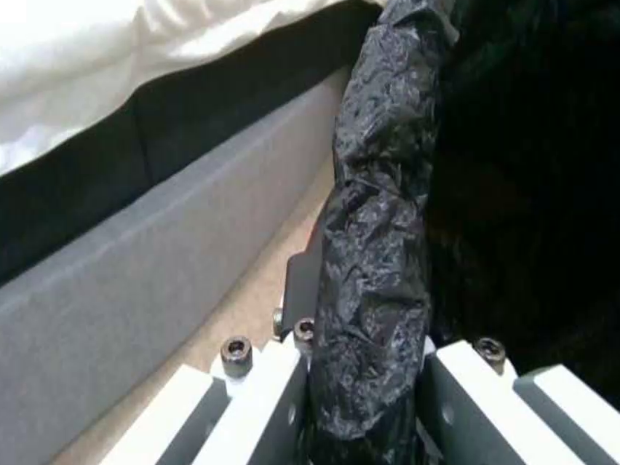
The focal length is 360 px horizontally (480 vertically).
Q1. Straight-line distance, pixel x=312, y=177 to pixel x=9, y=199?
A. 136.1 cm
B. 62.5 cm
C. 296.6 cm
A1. B

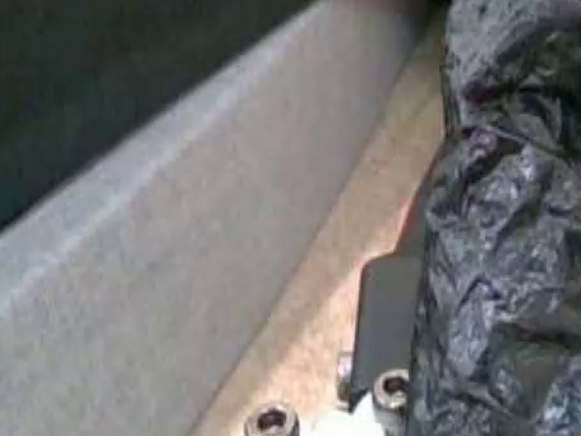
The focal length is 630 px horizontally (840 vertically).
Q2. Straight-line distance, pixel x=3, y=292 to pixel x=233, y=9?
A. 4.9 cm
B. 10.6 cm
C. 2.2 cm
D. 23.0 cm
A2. D

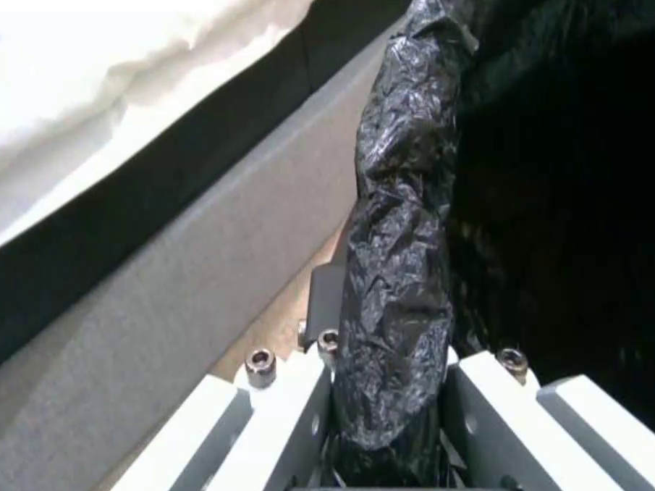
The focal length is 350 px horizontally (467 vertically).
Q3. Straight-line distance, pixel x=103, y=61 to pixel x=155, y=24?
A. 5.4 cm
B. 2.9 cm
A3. A

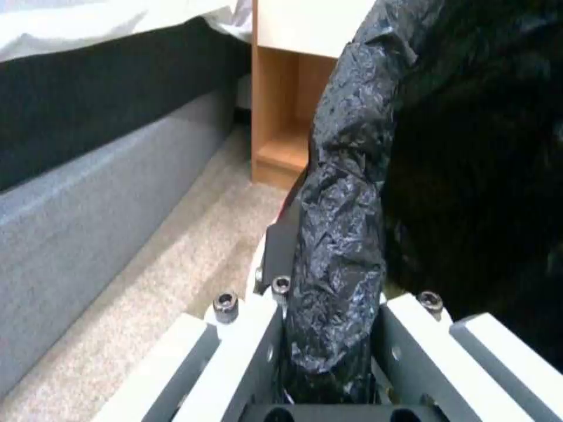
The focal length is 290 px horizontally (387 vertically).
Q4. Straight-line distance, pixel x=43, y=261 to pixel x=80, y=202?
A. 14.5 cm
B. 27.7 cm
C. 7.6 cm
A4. C

